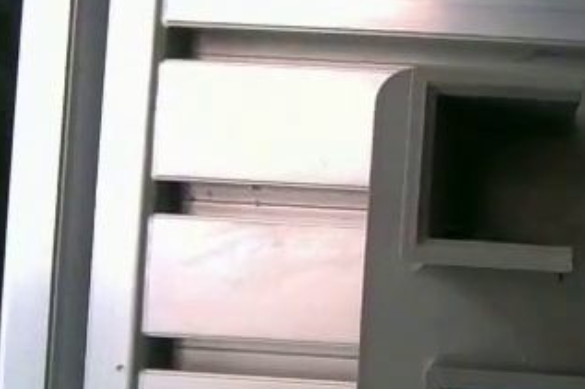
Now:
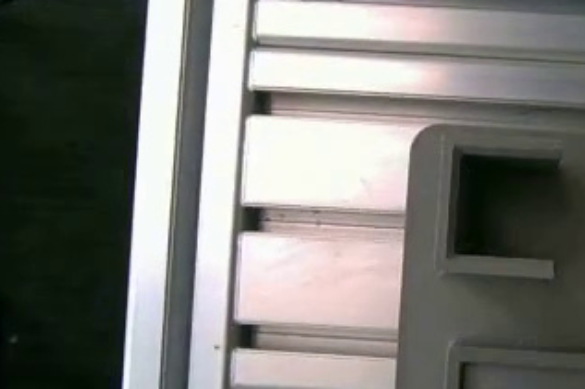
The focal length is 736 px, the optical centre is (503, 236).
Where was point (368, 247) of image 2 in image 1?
[322, 234]
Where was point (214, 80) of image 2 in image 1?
[117, 12]
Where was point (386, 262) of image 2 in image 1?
[346, 253]
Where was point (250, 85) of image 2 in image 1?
[164, 20]
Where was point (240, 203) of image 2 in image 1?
[151, 176]
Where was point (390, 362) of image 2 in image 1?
[350, 387]
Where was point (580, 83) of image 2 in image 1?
out of view
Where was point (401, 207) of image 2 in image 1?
[365, 179]
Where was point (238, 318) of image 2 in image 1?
[148, 329]
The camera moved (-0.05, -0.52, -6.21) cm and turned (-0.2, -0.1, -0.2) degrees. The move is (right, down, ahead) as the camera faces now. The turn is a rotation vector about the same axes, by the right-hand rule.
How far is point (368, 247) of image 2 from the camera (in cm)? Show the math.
Same point in image 1: (322, 234)
Lens distortion: small
Corrected for the turn = (322, 234) rotated by (0.2, 0.1, 0.2) degrees = (323, 231)
Parallax in x = 323 - 368 = -45 px
Pixels from centre = 323 - 503 = -180 px
Depth = (focal length * move right - pixels from centre * move ahead) / parallax = (736 * (-0.05) - (-180) * (-6.21)) / (-45) = (-36.8 - 1117.8) / (-45) = -1154.6 / (-45) = 25.7 cm
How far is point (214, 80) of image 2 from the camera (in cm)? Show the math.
Same point in image 1: (117, 12)
Lens distortion: small
Corrected for the turn = (117, 12) rotated by (0.2, 0.1, 0.2) degrees = (119, 8)
Parallax in x = 119 - 214 = -95 px
Pixels from centre = 119 - 503 = -384 px
Depth = (focal length * move right - pixels from centre * move ahead) / parallax = (736 * (-0.05) - (-384) * (-6.21)) / (-95) = (-36.8 - 2384.64) / (-95) = -2421.44 / (-95) = 25.5 cm
